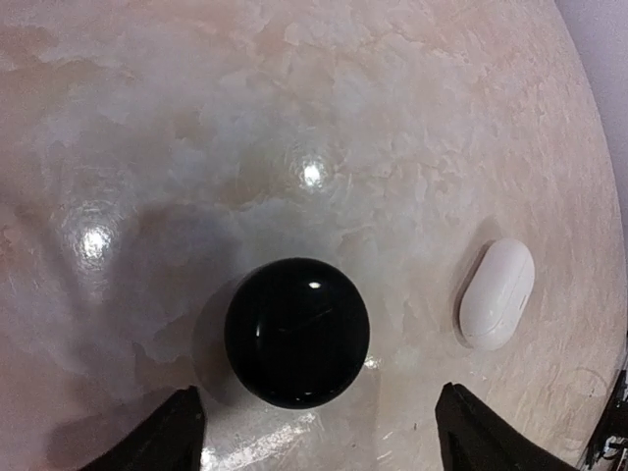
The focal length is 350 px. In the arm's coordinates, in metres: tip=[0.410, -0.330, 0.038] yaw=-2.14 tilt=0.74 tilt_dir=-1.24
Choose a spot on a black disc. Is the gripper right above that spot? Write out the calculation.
Black disc: pixel (297, 319)
Where the gripper would land: (309, 401)
Gap right in the picture ≈ -0.003 m
Gap up in the picture ≈ 0.027 m
Picture right, in the arm's axes = (cos(yaw), sin(yaw)) = (cos(-2.14), sin(-2.14)) = (-0.539, -0.842)
Picture up, in the arm's axes = (-sin(yaw), cos(yaw)) = (0.842, -0.539)
Move = gap right × picture right + gap up × picture up = -0.003 × (-0.539, -0.842) + 0.027 × (0.842, -0.539) = (0.024, -0.012) m
Target = tip + move = (0.410, -0.330) + (0.024, -0.012) = (0.434, -0.342) m
Distance to move = √(0.024² + (-0.012)²) = 0.027 m
Lined up (within 0.02 m)? 0.027 ≥ 0.02, so no
